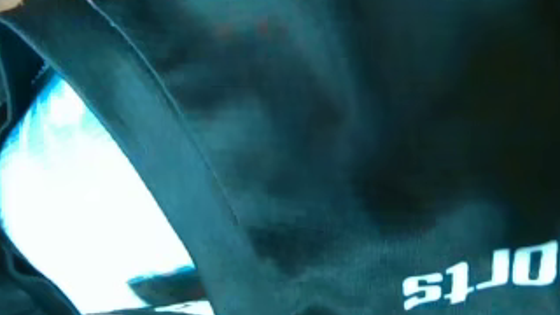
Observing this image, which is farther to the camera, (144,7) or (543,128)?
(144,7)

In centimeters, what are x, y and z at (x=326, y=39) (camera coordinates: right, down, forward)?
(1.0, -2.5, 11.7)

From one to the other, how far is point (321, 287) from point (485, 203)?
0.129 ft

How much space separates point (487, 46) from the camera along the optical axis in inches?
4.28

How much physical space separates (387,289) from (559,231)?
0.118 feet

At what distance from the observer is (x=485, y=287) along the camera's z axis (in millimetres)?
112

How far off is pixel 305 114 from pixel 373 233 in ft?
0.094

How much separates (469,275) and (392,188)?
0.023 m

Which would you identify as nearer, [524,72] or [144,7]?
[524,72]

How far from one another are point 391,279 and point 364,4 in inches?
2.24

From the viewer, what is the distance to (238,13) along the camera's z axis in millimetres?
124

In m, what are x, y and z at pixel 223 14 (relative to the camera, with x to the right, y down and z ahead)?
(-0.012, -0.031, 0.125)

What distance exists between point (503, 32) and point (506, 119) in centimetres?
1.7

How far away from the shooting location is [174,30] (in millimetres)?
129

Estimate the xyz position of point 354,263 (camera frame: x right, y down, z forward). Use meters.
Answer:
(0.016, 0.022, 0.119)

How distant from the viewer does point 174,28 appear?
129 millimetres

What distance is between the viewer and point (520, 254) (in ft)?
0.356

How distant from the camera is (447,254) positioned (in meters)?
0.112

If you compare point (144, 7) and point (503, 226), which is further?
point (144, 7)

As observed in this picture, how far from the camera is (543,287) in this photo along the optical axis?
0.109m

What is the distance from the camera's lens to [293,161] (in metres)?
0.123
